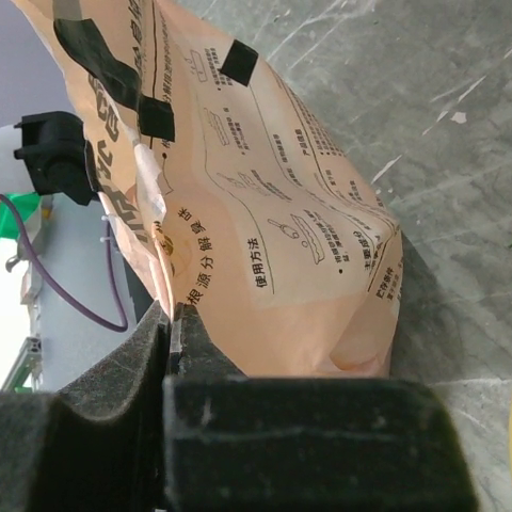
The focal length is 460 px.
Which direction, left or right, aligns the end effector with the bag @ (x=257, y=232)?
right

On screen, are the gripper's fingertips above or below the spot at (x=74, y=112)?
below

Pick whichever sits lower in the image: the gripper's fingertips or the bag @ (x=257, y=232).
the gripper's fingertips

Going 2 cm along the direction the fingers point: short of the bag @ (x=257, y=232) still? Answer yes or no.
yes

